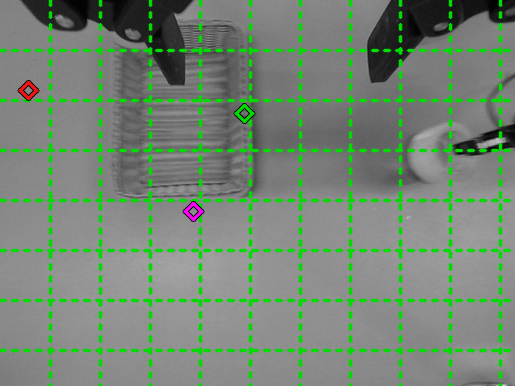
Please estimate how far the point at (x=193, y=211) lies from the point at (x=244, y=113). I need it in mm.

207 millimeters

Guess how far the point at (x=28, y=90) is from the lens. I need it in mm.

595 millimeters

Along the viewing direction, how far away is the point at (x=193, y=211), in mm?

592 millimeters

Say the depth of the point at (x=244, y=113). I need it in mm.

572 millimeters

